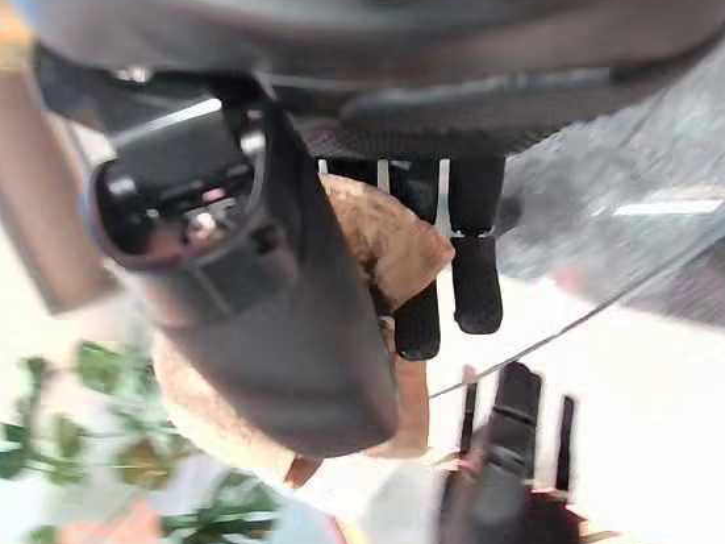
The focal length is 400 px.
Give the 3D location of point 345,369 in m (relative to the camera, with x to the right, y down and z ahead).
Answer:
(-0.004, 0.021, 0.086)

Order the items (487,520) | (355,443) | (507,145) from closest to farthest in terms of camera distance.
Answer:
(507,145) < (355,443) < (487,520)

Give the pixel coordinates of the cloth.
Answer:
(399, 245)

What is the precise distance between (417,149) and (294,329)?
41 millimetres

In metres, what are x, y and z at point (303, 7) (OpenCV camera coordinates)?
(-0.006, -0.028, 0.042)

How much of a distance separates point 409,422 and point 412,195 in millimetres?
80

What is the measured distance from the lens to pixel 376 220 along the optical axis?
0.393 ft

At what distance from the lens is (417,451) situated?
14.2 cm

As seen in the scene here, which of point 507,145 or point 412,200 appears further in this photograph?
point 412,200

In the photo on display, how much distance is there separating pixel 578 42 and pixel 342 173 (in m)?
0.09

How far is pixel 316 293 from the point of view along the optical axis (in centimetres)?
7.2

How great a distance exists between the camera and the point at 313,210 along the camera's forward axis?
68 mm

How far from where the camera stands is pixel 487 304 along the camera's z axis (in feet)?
0.46

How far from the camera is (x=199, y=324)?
6.6 centimetres

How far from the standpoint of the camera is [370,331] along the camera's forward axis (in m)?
0.09

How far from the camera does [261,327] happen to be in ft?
0.23

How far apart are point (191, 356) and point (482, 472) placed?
0.632ft

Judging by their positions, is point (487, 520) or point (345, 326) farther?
point (487, 520)
